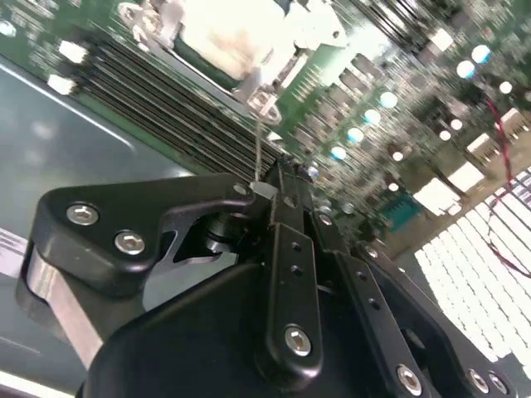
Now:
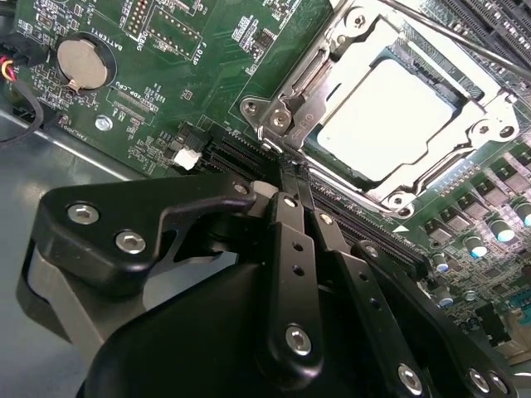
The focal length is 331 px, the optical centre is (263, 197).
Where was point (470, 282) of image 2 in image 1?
[345, 194]
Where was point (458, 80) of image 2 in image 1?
out of view
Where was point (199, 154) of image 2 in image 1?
[83, 48]
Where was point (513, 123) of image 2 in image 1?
[339, 28]
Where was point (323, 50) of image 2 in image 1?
out of view
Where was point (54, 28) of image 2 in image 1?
out of view
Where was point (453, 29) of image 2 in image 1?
out of view
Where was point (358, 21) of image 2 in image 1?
out of view
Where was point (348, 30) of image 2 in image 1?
out of view
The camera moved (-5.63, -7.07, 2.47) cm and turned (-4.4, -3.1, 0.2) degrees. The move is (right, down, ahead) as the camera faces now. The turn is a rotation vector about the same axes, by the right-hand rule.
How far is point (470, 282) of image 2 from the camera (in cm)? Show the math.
In image 1: (345, 194)
Lens distortion: small
With the camera's turn undone = (345, 194) rotated by (4.4, 3.1, -0.2) degrees = (365, 168)
Shift in y = 168 - 282 = -114 px
Pixels from centre = 168 - 197 = -29 px
Depth = (focal length * move down - pixels from centre * move ahead) / shift = (331 * (-7.07) - (-29) * 2.47) / (-114) = (-2340.17 - (-71.63)) / (-114) = -2268.54 / (-114) = 19.9 cm
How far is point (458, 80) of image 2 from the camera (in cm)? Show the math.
In image 1: out of view, so can't triangulate
Depth ≈ 12.6 cm
